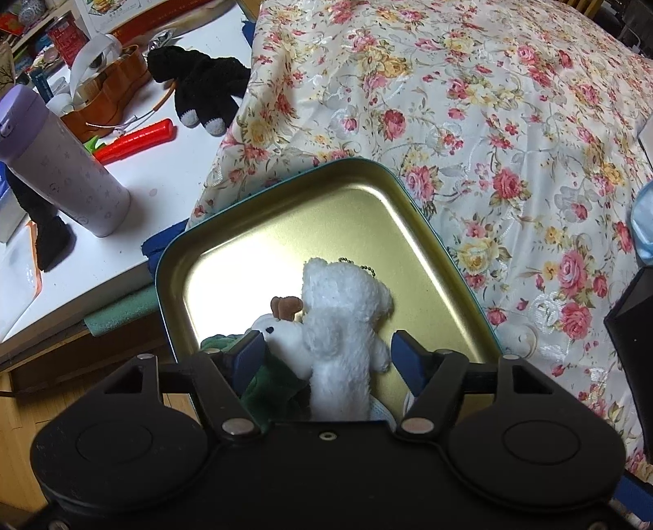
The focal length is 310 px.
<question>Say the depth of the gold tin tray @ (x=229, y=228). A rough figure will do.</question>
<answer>23 centimeters</answer>
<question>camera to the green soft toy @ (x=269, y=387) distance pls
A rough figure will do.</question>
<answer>16 centimeters</answer>
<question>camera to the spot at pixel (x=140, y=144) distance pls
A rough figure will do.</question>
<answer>28 centimeters</answer>
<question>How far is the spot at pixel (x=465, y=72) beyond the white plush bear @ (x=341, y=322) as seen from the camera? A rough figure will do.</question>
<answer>4 centimeters</answer>
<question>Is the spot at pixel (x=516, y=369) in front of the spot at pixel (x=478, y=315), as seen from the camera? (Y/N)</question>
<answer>Y</answer>
